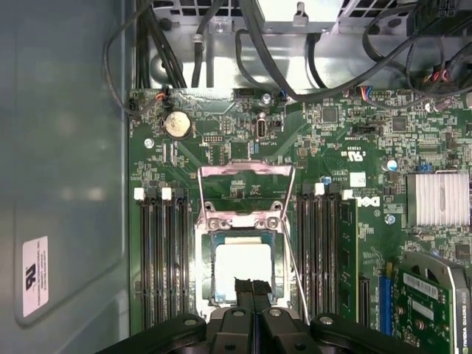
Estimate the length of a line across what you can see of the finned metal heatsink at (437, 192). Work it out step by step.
Physical span ~ 4.1 cm
Edges: (437, 173), (438, 225)
Span in the image = sqrt((438 - 437)**2 + (225 - 173)**2) = 52 px
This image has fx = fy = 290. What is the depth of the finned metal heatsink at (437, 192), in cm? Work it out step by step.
Distance from the camera = focal length * physical span / span in the image = 290 * 4.1 / 52 = 22.9 cm
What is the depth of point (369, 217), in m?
0.239
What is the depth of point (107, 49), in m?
0.195
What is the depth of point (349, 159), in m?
0.239
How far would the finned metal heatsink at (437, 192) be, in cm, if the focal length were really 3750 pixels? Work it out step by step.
Distance from the camera = focal length * physical span / span in the image = 3750 * 4.1 / 52 = 295.7 cm
